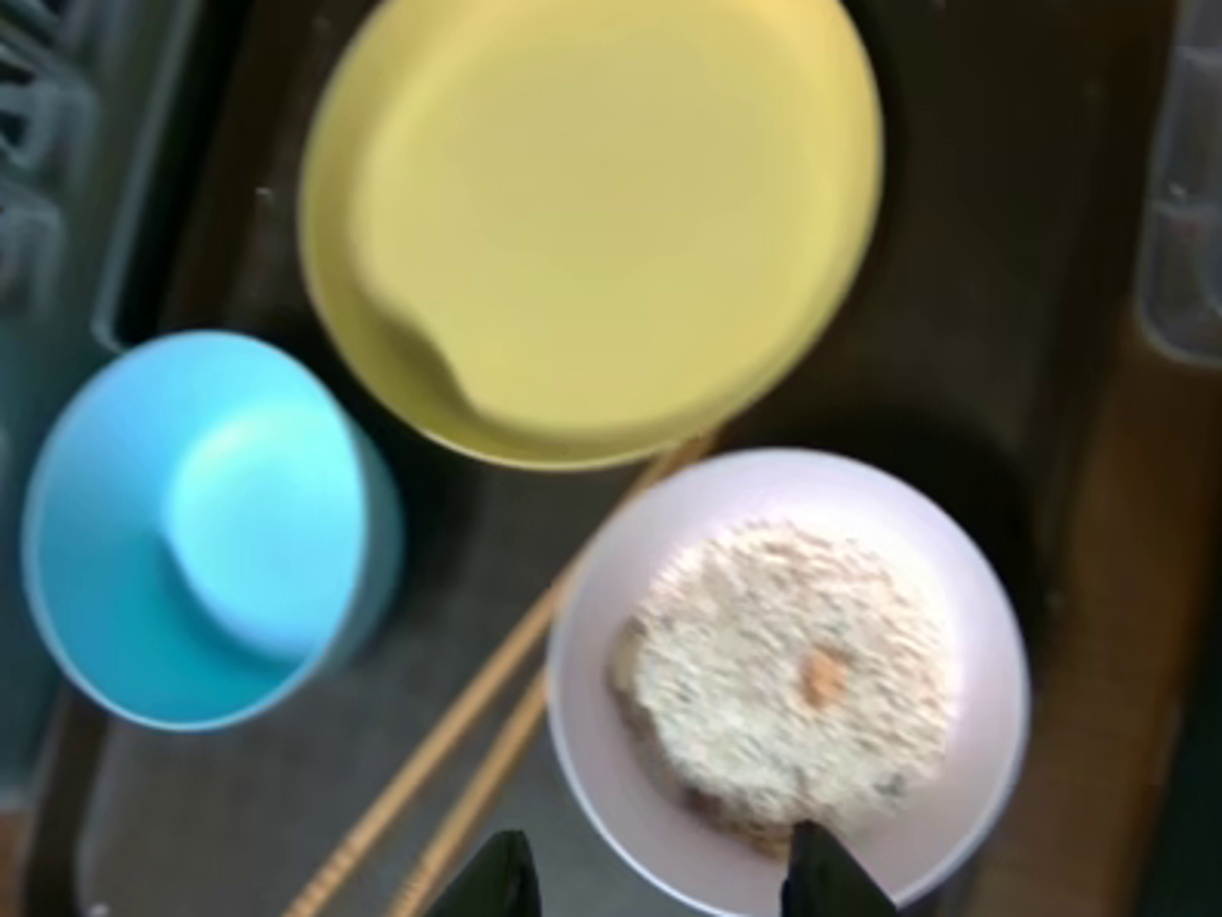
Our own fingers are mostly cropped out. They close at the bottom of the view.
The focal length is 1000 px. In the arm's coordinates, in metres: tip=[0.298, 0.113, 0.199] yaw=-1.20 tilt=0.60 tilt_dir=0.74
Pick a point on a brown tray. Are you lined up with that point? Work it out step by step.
Brown tray: at (189, 826)
Where the gripper would land if lowered straight down: (810, 755)
Error right in the picture: about -0.214 m
Error up in the picture: about -0.032 m
Picture right, in the arm's axes = (cos(yaw), sin(yaw)) = (cos(-1.20), sin(-1.20)) = (0.362, -0.932)
Picture up, in the arm's axes = (-sin(yaw), cos(yaw)) = (0.932, 0.362)
Move = error right * picture right + error up * picture up = -0.214 * (0.362, -0.932) + (-0.032) * (0.932, 0.362) = (-0.107, 0.188) m
Goal = tip + move = (0.298, 0.113) + (-0.107, 0.188) = (0.191, 0.301) m
Distance to move = sqrt((-0.107)^2 + 0.188^2) = 0.216 m
Lined up (within 0.02 m)? 0.216 >= 0.02, so no
